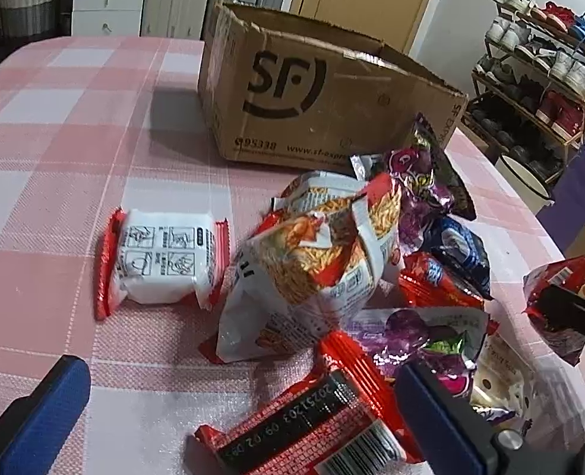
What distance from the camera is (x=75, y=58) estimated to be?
43.0 centimetres

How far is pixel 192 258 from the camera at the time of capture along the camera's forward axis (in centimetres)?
19.4

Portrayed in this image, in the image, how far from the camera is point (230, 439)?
129mm

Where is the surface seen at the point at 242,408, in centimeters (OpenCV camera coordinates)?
(-2.3, 8.5, 16.9)

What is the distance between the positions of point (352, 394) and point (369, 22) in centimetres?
331.5

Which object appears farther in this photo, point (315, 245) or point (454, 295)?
point (454, 295)

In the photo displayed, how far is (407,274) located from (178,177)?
0.616ft

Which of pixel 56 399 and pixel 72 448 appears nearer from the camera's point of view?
pixel 56 399

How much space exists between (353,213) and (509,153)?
7.462ft

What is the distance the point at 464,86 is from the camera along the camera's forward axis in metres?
2.632

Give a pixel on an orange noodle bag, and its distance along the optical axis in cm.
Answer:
[312,262], 13.2 cm

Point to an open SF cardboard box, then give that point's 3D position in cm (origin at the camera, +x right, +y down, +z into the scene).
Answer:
(312, 91), at (1.9, -12.0, 28.5)

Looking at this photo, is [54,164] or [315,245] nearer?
[315,245]

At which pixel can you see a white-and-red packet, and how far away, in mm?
[163,262], 188 mm

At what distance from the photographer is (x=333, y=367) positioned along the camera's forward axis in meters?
0.149

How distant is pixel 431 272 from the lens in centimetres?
22.4

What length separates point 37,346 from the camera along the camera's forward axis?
0.149m

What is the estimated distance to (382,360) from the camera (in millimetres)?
172

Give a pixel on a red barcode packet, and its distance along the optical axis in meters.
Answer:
[312,452], 0.125 meters

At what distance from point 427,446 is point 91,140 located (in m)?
0.329

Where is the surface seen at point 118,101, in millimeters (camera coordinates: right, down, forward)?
(-185, -154, 354)

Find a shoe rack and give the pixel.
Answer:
(549, 61)
